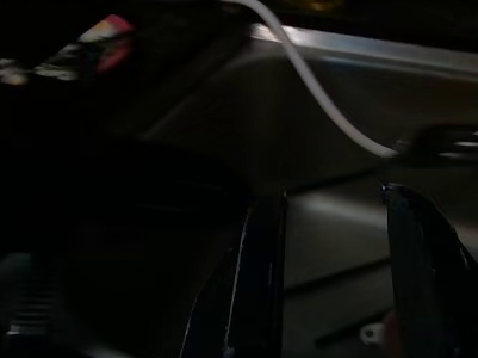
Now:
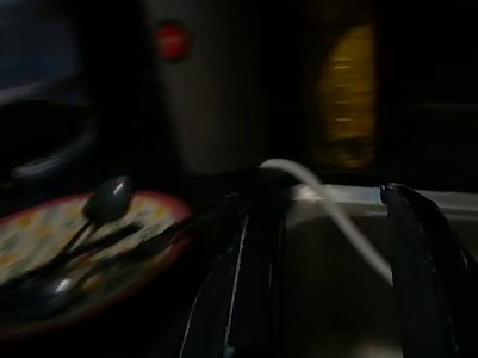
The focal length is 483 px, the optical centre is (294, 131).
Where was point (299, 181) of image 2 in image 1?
[260, 20]
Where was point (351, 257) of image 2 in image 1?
[303, 101]
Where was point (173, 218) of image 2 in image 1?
[115, 34]
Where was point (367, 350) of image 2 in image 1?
[310, 193]
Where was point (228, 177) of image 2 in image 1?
[183, 6]
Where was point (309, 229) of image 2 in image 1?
[263, 68]
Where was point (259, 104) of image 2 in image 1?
out of view
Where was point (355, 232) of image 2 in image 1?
[311, 75]
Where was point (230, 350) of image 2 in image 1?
on the gripper
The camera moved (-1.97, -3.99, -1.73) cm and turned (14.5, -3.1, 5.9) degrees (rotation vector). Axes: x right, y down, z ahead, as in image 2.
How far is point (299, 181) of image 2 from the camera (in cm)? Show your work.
Match in image 1: (260, 20)
Lens distortion: small
Corrected for the turn = (260, 20) rotated by (-14.5, 3.1, -5.9) degrees = (282, 147)
Shift in y = 147 - 181 = -34 px
Pixels from centre = 147 - 131 = 16 px
Depth = (focal length * move down - pixels from centre * move ahead) / shift = (483 * (-3.99) - 16 * (-1.73)) / (-34) = (-1927.17 - (-27.68)) / (-34) = -1899.49 / (-34) = 55.9 cm
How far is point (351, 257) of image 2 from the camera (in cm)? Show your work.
Match in image 1: (303, 101)
Lens distortion: small
Corrected for the turn = (303, 101) rotated by (-14.5, 3.1, -5.9) degrees = (333, 222)
Shift in y = 222 - 257 = -35 px
Pixels from centre = 222 - 131 = 91 px
Depth = (focal length * move down - pixels from centre * move ahead) / shift = (483 * (-3.99) - 91 * (-1.73)) / (-35) = (-1927.17 - (-157.43)) / (-35) = -1769.74 / (-35) = 50.6 cm
